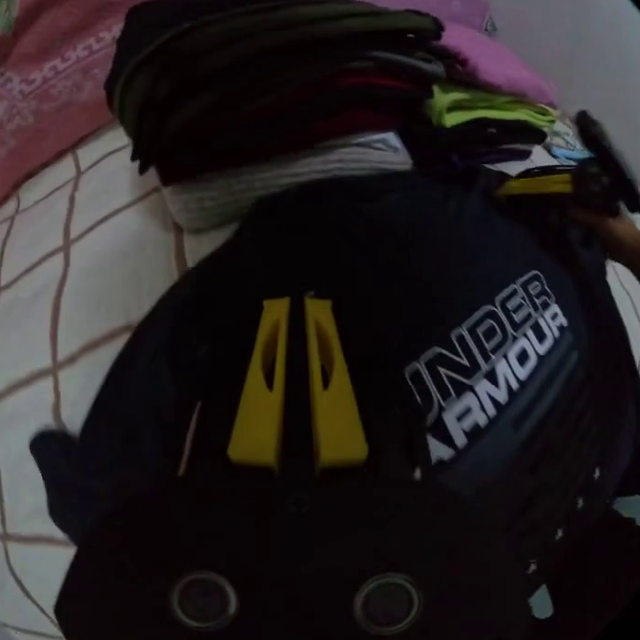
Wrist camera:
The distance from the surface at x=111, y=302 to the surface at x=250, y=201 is 200 mm.
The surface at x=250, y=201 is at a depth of 261 mm.
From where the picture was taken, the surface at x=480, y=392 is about 226 mm away.
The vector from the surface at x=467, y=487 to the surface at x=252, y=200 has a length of 367 mm.
